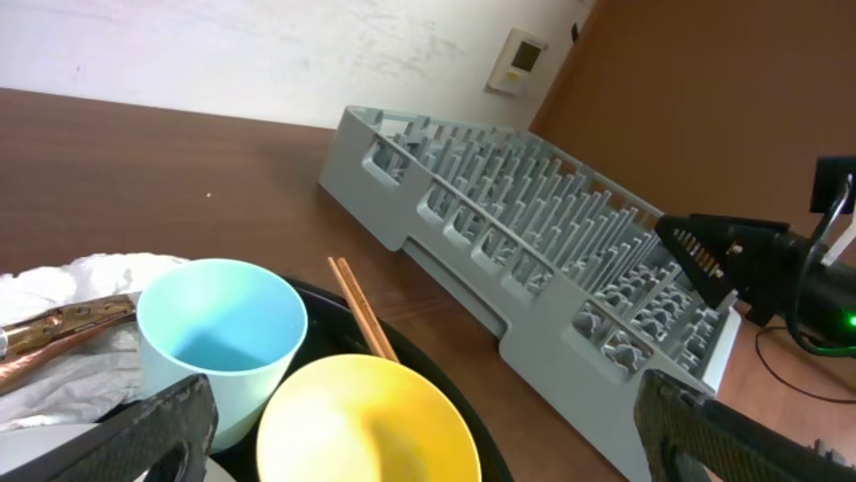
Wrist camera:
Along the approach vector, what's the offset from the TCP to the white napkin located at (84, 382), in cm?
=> Something like 10.1 cm.
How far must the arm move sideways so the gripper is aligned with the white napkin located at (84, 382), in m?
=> 0.182 m to the left, approximately.
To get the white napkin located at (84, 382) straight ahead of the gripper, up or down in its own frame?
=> Move down.
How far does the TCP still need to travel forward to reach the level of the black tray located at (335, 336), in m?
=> Approx. 0.204 m.
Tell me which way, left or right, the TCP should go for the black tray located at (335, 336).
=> From what I can see, left.
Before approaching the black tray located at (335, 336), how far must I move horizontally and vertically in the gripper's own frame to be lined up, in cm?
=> Move 7.4 cm to the left and 14.6 cm down.
